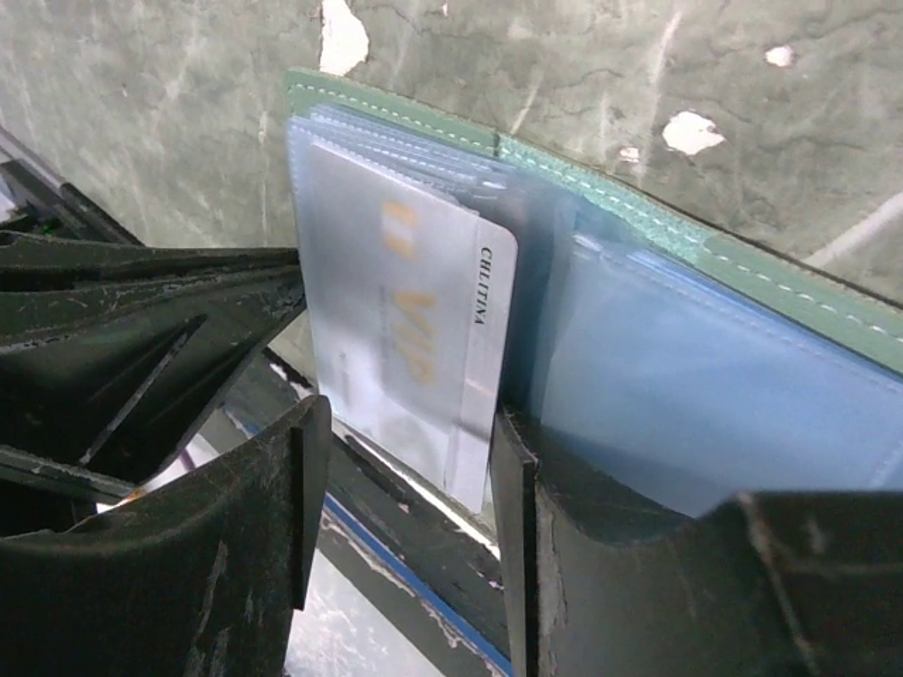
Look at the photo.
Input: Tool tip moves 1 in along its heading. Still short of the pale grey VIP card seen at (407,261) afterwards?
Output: No.
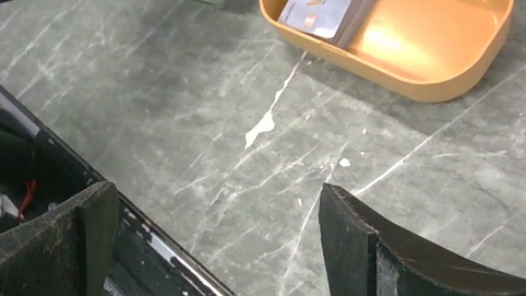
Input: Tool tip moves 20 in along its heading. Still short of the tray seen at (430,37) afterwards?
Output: No.
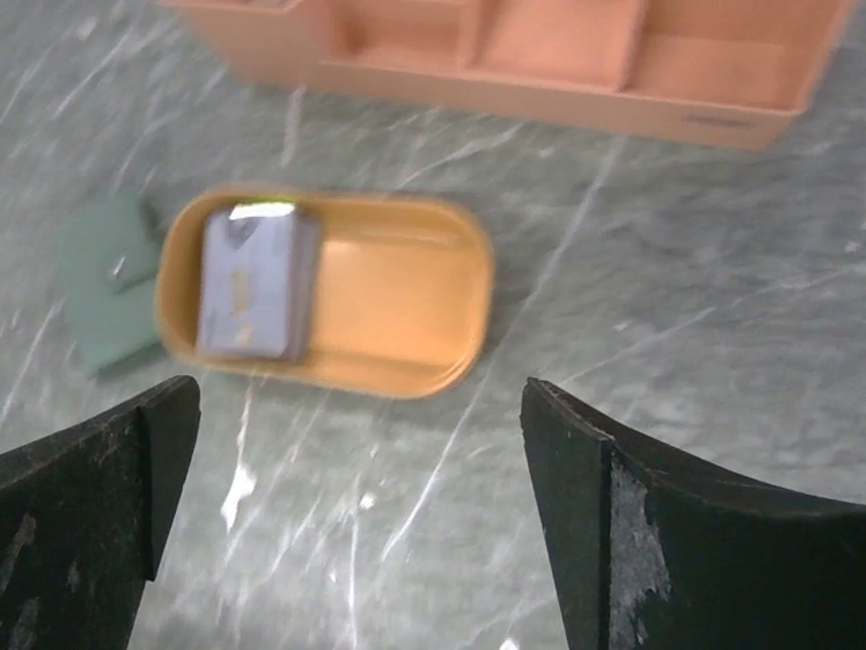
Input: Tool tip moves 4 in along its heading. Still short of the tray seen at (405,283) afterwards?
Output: Yes.
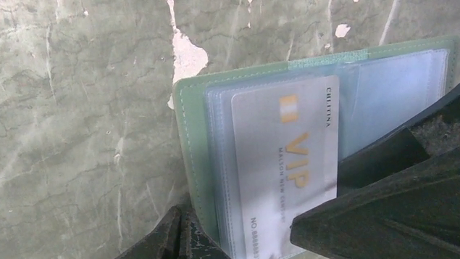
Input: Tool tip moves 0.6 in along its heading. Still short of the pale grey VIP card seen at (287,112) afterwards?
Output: Yes.
